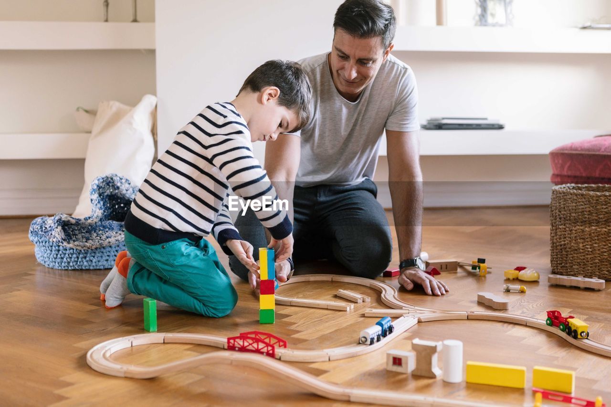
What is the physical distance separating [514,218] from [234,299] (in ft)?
6.42

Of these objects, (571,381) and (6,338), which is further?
(6,338)

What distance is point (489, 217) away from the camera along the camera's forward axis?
310 centimetres

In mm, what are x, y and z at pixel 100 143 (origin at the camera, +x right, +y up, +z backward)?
(-951, 277, -2867)

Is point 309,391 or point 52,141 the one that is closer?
point 309,391

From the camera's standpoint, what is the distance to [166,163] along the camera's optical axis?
1.42 metres

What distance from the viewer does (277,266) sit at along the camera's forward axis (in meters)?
1.67

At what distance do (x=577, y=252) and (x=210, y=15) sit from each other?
196cm

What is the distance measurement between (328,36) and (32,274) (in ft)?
5.84

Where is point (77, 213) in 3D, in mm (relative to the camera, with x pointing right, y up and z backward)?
(-1021, -47, -2764)

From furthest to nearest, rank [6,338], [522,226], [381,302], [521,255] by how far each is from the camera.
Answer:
[522,226] → [521,255] → [381,302] → [6,338]

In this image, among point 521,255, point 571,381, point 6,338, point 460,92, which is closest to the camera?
point 571,381

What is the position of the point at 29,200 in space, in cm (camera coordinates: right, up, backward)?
(-143, 1, -321)

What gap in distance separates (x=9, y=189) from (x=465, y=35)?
8.11 feet

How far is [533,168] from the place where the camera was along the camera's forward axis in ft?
11.5

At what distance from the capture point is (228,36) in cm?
296

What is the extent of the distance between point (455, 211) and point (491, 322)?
1.92m

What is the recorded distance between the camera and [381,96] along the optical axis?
1.85m

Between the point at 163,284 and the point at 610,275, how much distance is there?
51.0 inches

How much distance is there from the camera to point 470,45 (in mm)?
3164

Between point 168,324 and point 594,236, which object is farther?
point 594,236

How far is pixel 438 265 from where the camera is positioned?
2.01 metres

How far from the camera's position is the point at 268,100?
1.47 meters
